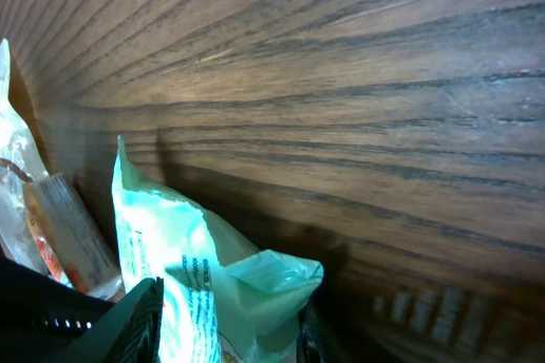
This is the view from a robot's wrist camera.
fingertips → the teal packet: 1.5 centimetres
